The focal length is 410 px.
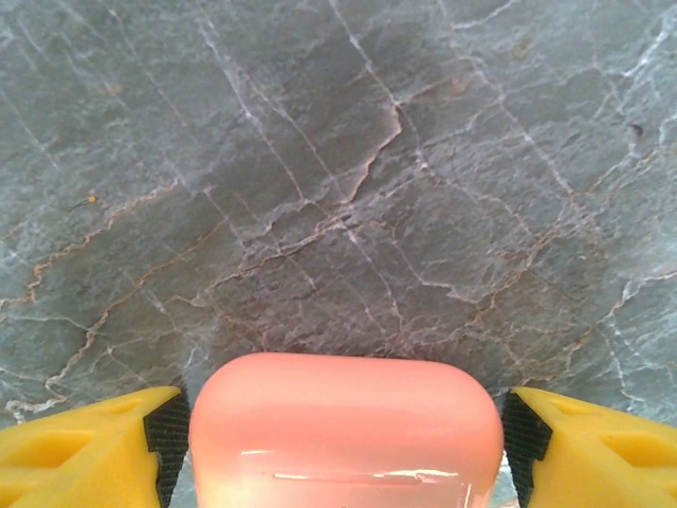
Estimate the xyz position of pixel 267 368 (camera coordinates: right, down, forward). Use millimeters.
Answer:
(-14, 22, 76)

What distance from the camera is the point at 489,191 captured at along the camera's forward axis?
7.6 cm

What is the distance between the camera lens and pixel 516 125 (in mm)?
72

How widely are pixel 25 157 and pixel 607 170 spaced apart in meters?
0.11

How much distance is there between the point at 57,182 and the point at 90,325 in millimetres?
30

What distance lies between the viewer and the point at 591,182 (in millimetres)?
76

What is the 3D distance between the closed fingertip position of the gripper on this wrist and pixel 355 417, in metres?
0.02

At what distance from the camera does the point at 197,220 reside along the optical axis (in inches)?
3.10

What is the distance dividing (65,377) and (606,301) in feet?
0.38

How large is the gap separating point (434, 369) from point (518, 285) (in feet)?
0.08

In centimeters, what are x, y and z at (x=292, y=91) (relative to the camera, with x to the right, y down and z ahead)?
(-0.9, -2.7, 7.1)

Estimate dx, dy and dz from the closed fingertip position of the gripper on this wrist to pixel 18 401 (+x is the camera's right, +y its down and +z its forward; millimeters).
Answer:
(-74, -1, 0)

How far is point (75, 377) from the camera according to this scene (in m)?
0.09

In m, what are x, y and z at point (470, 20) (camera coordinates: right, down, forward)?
(0.021, -0.038, 0.067)

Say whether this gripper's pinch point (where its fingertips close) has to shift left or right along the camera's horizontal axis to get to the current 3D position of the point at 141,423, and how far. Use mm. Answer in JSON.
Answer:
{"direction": "left", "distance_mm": 37}

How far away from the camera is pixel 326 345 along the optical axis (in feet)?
0.29

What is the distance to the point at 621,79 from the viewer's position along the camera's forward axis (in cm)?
7.0

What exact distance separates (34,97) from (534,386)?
11.3 centimetres

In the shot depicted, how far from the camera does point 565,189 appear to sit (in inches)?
2.99

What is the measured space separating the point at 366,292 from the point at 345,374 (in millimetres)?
17

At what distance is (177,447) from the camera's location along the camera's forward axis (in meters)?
0.09
